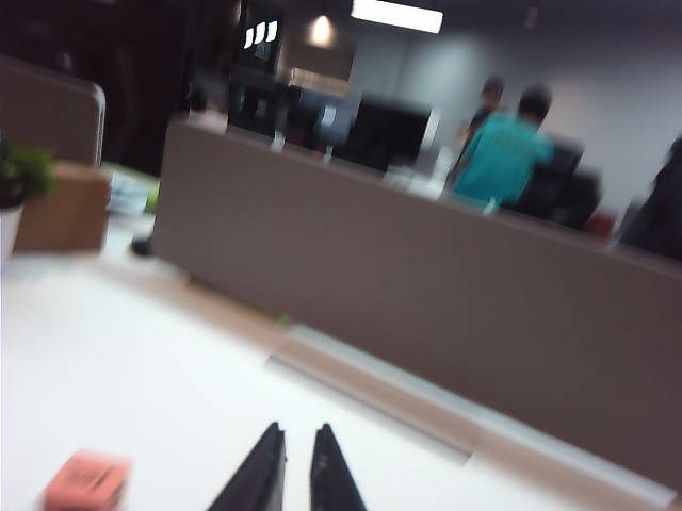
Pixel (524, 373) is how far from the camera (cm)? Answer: About 76.1 cm from the camera.
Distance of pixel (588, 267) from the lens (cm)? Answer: Pixel (588, 267) sits about 69.4 cm away.
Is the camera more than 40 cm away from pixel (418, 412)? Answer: yes
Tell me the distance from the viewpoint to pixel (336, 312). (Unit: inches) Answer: It's roughly 35.2 in from the lens.
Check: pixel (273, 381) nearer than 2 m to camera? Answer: yes
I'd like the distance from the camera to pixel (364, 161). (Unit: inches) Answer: Its depth is about 142.1 in.
